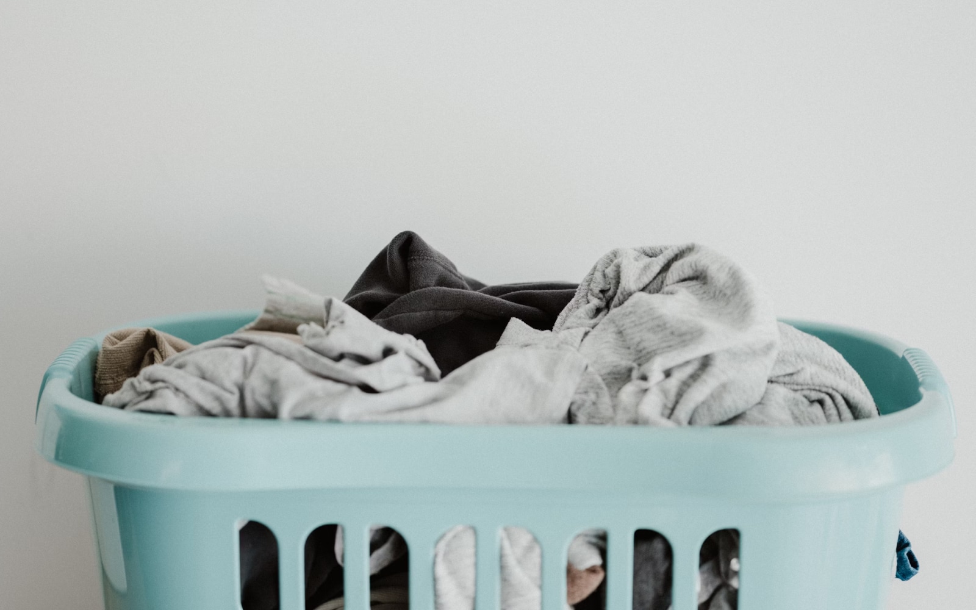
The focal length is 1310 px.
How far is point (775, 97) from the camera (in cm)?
113.4
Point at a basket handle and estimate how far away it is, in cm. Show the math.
Pixel: (930, 378)
Edges: (910, 348), (956, 435)
Span in the image = sqrt((956 - 910)**2 + (435 - 348)**2) = 98 px
Actual span ~ 6.3 cm
Distance from the camera = focal length * actual span / span in the image = 1310 * 6.3 / 98 = 84.2 cm
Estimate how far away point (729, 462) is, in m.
0.698
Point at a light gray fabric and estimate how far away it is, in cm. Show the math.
Pixel: (354, 380)
Edges: (127, 380), (576, 383)
Span in the image = sqrt((576 - 127)**2 + (383 - 380)**2) = 449 px
Actual span ~ 25.9 cm
Distance from the camera = focal length * actual span / span in the image = 1310 * 25.9 / 449 = 75.6 cm
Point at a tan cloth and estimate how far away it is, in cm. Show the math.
Pixel: (132, 355)
Edges: (95, 376), (172, 335)
Span in the image = sqrt((172 - 95)**2 + (376 - 335)**2) = 87 px
Actual span ~ 5.9 cm
Distance from the camera = focal length * actual span / span in the image = 1310 * 5.9 / 87 = 88.8 cm
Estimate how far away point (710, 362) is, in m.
0.771
